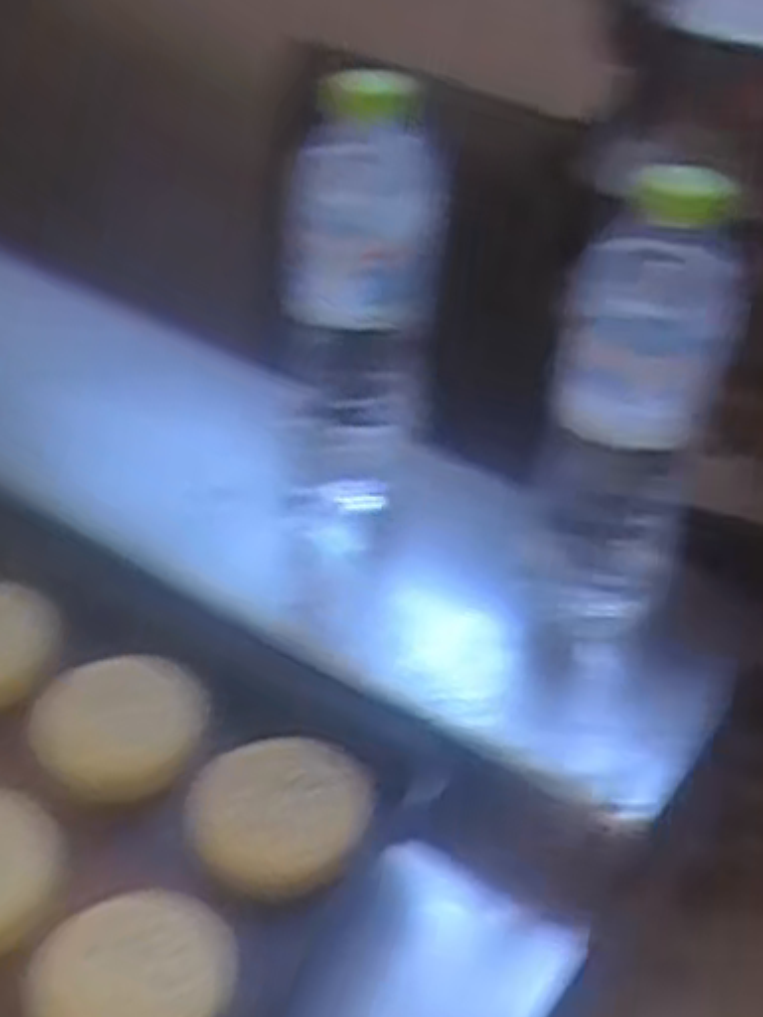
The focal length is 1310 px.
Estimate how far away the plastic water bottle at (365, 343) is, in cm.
63.9
